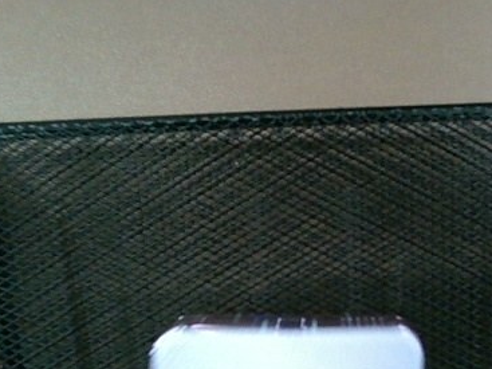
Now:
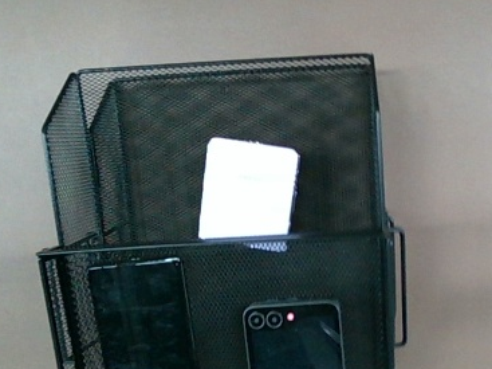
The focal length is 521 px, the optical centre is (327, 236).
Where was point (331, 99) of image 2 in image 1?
[469, 192]
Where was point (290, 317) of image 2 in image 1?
out of view
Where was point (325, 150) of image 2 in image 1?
[449, 298]
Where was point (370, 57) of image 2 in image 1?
out of view
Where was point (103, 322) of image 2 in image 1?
out of view
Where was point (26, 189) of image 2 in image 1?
out of view
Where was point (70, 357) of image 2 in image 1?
out of view
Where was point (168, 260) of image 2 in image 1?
out of view
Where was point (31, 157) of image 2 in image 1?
out of view
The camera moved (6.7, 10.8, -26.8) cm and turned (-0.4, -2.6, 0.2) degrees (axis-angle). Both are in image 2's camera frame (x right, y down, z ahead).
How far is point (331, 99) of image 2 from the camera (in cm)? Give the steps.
Match in image 1: (469, 192)
Lens distortion: small
Without the rotation = (469, 192) rotated by (0.4, 2.6, -0.2) degrees = (495, 187)
Shift in x = 495 − 331 = 164 px
Pixels from centre = 495 − 327 = 168 px
Depth = (focal length × move right − pixels from centre × move ahead) ÷ shift = (521 × 6.7 − 168 × (-26.8)) ÷ 164 = (3490.7 − (-4502.4)) ÷ 164 = 7993.1 ÷ 164 = 48.7 cm
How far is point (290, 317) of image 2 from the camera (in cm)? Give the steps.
Match in image 1: out of view, so can't triangulate
Estimated depth ≈ 38.2 cm
